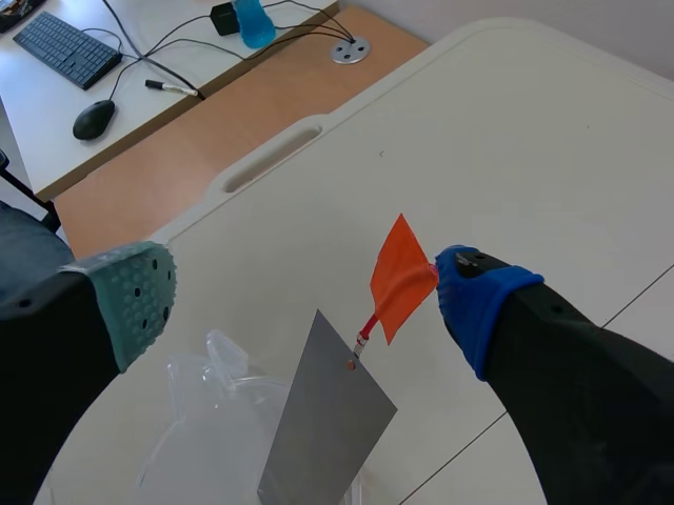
Depth estimate for the flat grey metal plate @ <325, 421>, please.
1: 6.8 centimeters 2: 30.8 centimeters 3: 3.2 centimeters 4: 14.5 centimeters
Answer: 4: 14.5 centimeters
Depth estimate for the surface at <578, 140>, please.
1: 8.5 centimeters 2: 16.0 centimeters 3: 56.5 centimeters 4: 30.0 centimeters
Answer: 4: 30.0 centimeters
Depth estimate for the surface at <96, 137>, please.
1: 35.7 centimeters 2: 78.0 centimeters
Answer: 2: 78.0 centimeters
Depth estimate for the surface at <178, 57>, please.
1: 85.5 centimeters 2: 133.4 centimeters 3: 54.8 centimeters
Answer: 1: 85.5 centimeters
Depth estimate for the surface at <578, 259>, please.
1: 13.3 centimeters 2: 25.8 centimeters
Answer: 2: 25.8 centimeters
